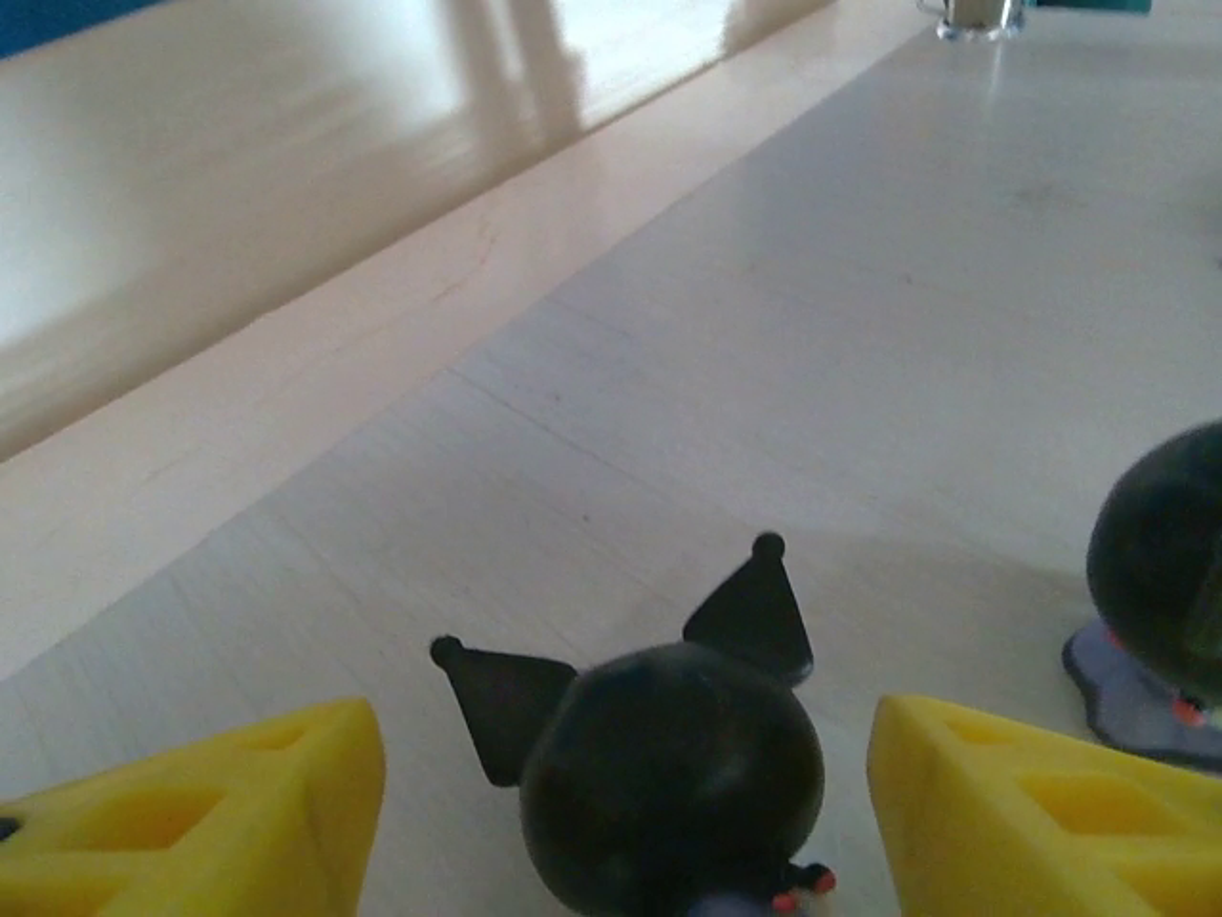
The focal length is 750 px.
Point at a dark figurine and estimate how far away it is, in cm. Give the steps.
Location: (663, 765)
Endpoints: (521, 803), (805, 713)
Span in pixels = sqrt((805 - 521)**2 + (803 - 713)**2) = 298 px
Physical span ~ 3.5 cm
Depth = focal length * physical span / span in pixels = 750 * 3.5 / 298 = 8.8 cm
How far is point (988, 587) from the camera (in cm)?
12.4
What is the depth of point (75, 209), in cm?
30.4
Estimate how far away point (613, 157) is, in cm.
41.2
